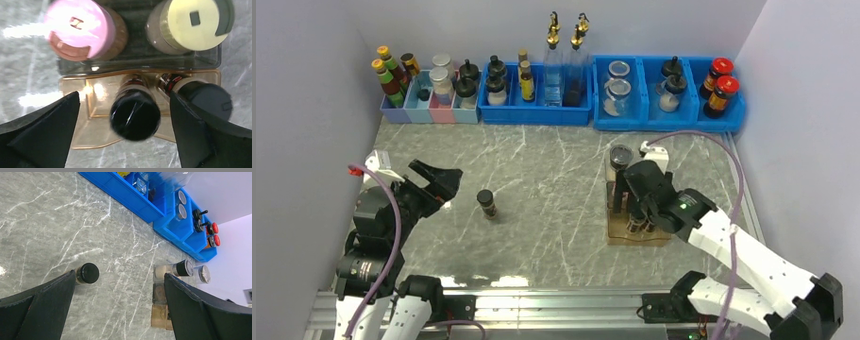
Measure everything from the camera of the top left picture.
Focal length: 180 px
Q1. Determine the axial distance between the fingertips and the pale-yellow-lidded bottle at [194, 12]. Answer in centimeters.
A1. 3.2 cm

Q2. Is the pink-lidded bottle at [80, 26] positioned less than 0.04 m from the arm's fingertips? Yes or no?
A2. no

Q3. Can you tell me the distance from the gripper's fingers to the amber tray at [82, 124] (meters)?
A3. 0.140 m

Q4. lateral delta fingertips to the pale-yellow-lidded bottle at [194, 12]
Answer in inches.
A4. 1.9 in to the right

